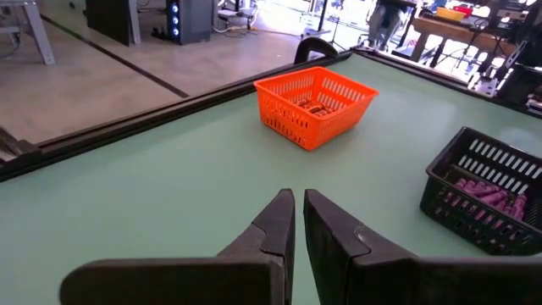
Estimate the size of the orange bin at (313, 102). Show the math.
Actual span ≈ 17.1 cm
Edge pixels: (262, 120), (378, 93)
Apparent span = √((378 − 262)² + (120 − 93)²) = 119 px
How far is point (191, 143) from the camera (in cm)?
33.0
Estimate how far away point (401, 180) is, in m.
0.33
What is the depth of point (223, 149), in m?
0.33
